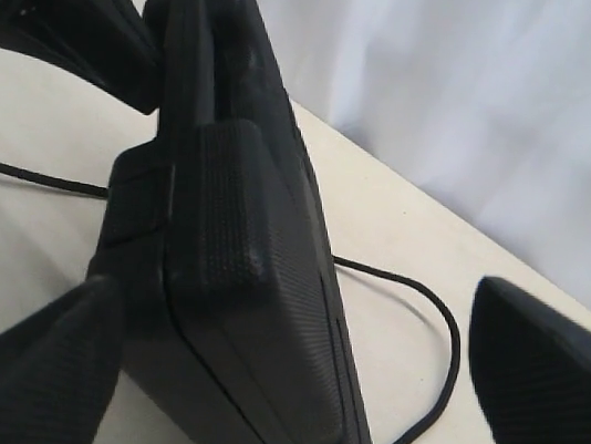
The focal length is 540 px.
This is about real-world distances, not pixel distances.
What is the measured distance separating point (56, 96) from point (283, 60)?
271mm

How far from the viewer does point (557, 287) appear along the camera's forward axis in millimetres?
580

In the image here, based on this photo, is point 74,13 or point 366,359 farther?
point 366,359

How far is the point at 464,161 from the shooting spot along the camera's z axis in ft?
1.914

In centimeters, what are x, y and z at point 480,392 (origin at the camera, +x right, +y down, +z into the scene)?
(3.9, 3.6, 11.9)

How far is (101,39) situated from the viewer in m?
0.236

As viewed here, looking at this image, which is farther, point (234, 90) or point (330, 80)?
point (330, 80)

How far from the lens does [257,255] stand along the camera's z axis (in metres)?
0.161

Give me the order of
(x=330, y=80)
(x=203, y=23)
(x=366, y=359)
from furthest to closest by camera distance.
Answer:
1. (x=330, y=80)
2. (x=366, y=359)
3. (x=203, y=23)

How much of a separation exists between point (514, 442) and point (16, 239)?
1.142ft

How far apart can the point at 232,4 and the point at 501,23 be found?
0.326 m

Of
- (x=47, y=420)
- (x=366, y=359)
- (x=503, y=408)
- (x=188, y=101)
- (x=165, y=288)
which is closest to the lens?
(x=47, y=420)

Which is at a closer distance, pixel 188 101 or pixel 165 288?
pixel 165 288

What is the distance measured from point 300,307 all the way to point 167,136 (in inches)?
3.21

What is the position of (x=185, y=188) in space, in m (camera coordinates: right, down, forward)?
(-0.037, -0.011, 0.183)

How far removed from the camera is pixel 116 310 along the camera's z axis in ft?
0.379

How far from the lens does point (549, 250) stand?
57.5 cm

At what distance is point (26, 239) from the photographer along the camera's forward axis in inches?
14.55

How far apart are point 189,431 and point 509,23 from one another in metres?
0.463

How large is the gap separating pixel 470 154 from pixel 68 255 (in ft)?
1.336

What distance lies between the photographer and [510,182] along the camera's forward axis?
1.861 feet

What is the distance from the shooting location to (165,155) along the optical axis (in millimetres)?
198

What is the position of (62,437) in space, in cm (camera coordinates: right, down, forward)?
(-3.9, 3.6, 9.4)
